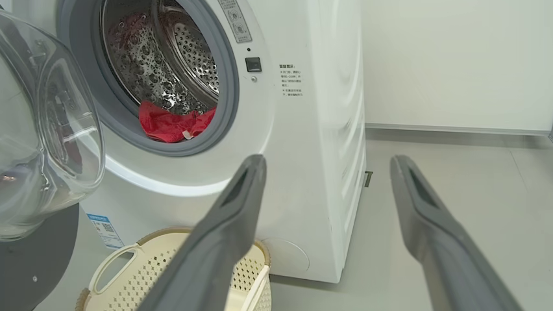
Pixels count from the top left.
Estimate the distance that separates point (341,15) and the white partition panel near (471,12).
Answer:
46.6 centimeters
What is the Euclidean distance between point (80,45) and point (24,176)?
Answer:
30.1 centimeters
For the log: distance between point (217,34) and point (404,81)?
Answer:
65.7 centimeters
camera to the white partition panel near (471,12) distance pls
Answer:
76.4 centimeters
